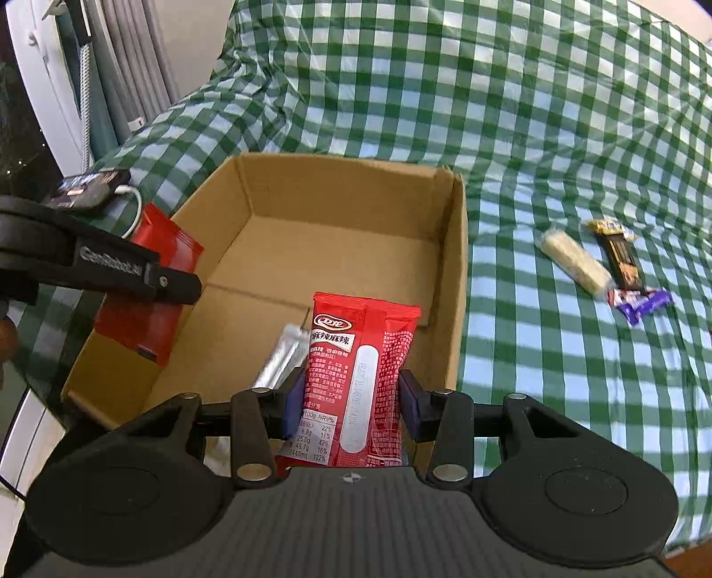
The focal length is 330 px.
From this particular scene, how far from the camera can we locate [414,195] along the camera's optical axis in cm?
34.9

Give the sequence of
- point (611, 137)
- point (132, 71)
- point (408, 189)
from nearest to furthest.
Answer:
point (408, 189), point (611, 137), point (132, 71)

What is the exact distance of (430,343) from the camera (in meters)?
0.30

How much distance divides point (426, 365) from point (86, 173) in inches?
19.23

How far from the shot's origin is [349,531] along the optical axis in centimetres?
4.3

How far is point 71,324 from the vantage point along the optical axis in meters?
0.24

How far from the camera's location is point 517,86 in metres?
0.43

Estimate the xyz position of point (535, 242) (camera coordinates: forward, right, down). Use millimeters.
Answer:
(413, 256, -78)

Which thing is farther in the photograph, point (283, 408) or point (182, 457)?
point (283, 408)

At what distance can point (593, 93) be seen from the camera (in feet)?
1.27

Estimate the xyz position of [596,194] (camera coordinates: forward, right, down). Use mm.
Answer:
(454, 431, -182)

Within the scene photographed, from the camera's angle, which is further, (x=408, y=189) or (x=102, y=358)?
(x=408, y=189)

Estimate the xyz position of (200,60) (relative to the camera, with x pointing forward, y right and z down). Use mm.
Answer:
(707, -440, -686)

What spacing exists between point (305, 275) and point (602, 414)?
1.191 ft

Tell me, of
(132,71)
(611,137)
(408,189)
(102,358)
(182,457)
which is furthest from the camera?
(132,71)

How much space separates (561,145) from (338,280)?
47.0 centimetres

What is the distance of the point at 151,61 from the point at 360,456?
107.0cm

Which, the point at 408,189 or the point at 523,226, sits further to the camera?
the point at 523,226

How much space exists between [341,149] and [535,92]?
376 millimetres

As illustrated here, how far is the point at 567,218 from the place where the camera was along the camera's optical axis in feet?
1.41

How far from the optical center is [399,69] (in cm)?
48.4

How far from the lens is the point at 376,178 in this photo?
0.35m

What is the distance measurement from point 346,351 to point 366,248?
10.24 inches
